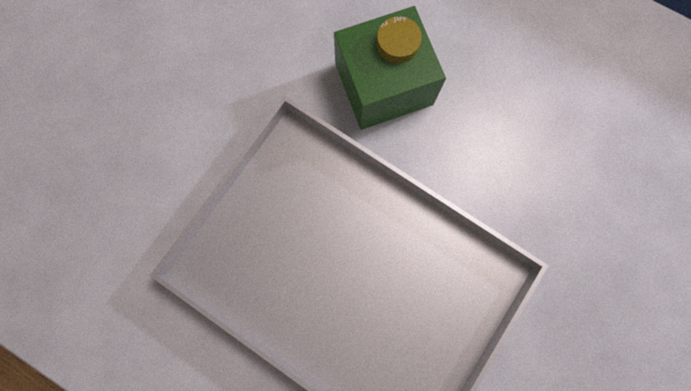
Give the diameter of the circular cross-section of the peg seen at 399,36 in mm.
33

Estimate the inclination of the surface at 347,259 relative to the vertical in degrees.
90

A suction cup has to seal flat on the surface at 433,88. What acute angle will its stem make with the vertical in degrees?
90

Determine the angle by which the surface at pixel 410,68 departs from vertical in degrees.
90

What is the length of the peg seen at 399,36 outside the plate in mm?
11

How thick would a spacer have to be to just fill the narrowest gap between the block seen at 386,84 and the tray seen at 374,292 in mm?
17

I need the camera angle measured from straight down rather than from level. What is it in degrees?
11

